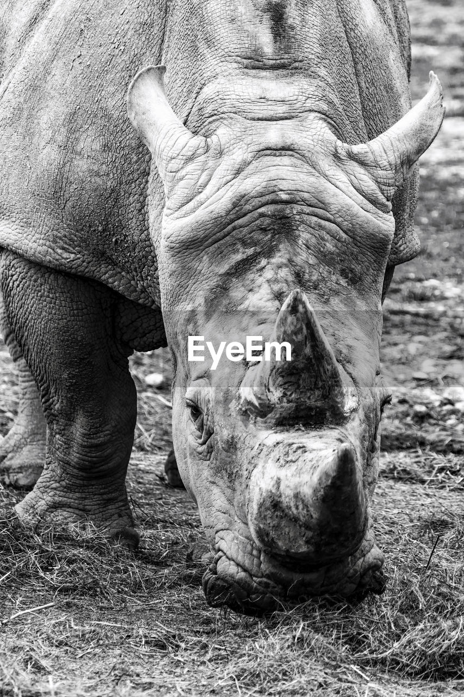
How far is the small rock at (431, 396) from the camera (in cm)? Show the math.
Edge pixels: (421, 396), (442, 396)
Physical size ≈ 15.1 cm
Size in pixels = 442 - 421 = 21 px
Focal length ≈ 1090 px
Distance = focal length · physical size / size in pixels = 1090 · 15.1 / 21 = 783.8 cm
